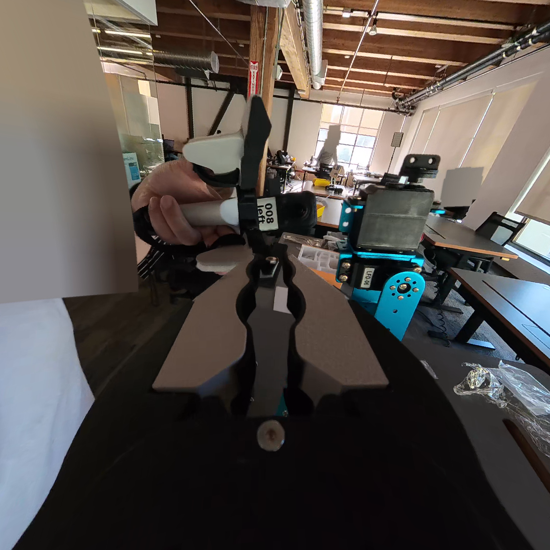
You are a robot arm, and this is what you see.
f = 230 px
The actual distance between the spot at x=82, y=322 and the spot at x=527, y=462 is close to 2.39 meters.
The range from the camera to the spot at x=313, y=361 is 0.07 meters.
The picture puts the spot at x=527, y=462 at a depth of 0.34 meters.
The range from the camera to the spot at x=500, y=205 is 3.94 meters.
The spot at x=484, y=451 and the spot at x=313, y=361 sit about 0.46 meters from each other.
